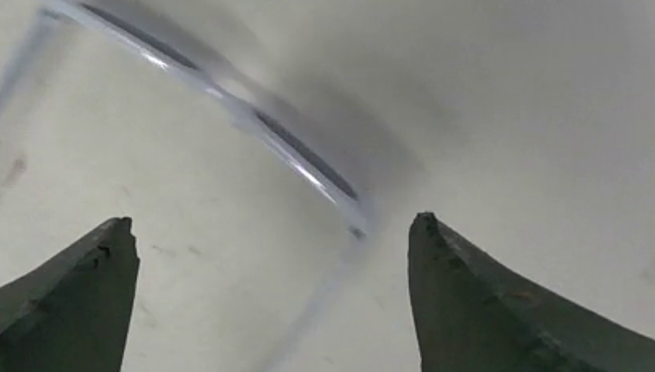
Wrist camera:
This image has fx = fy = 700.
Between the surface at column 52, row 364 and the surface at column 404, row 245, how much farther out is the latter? 19.5 centimeters
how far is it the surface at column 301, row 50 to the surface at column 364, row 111 3.5 centimeters
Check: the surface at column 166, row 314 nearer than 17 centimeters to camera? No
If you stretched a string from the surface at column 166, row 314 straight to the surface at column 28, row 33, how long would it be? 13.5 centimeters
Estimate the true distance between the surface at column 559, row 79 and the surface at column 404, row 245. 8.8 centimeters
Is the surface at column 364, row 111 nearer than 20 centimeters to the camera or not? No
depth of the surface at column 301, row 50 27.2 centimeters
